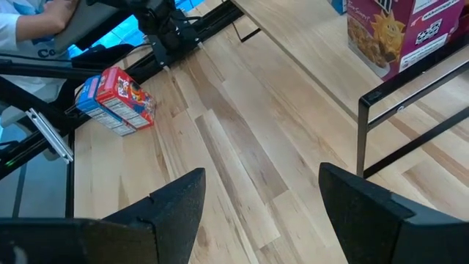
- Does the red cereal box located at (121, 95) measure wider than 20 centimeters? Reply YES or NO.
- NO
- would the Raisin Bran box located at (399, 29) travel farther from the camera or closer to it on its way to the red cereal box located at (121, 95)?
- farther
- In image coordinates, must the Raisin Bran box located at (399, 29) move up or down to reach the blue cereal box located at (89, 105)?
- down
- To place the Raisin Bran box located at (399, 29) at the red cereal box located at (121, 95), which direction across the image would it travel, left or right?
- left
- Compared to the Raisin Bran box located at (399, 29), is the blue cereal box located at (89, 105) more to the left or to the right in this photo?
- left
